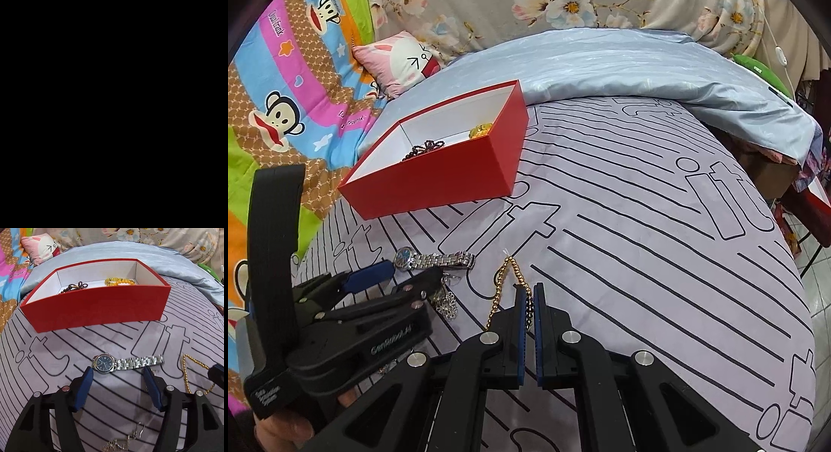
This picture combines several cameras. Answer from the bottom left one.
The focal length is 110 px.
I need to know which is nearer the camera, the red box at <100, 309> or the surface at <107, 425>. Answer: surface at <107, 425>
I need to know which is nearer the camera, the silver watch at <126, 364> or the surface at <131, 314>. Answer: silver watch at <126, 364>
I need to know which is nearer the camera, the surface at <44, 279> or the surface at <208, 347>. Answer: surface at <208, 347>
